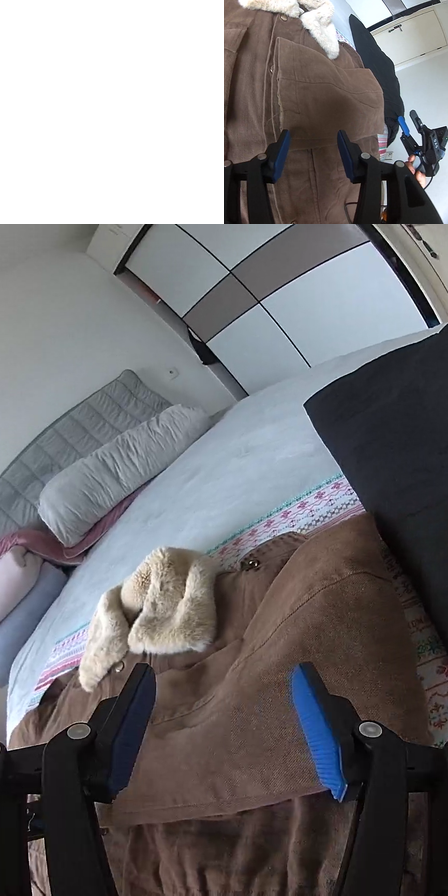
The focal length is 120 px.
(1) From the camera, how far is point <296, 25>? In centimetres, please.
Solution: 17.7
(2) Using depth, how far is point <378, 151> from point <233, 98>? In centimetres, please.
Solution: 31.9
(3) From the camera's viewpoint, is point <293, 162> closer in than point <378, 151>?
Solution: yes
(4) Depth reading at point <326, 77>? In centimetres, please.
Solution: 17.7
(5) Is point <233, 98> nearer the camera than point <299, 39> is?
Solution: yes
(6) For this image, determine the depth of point <275, 96>. In centimetres, please.
Solution: 13.2
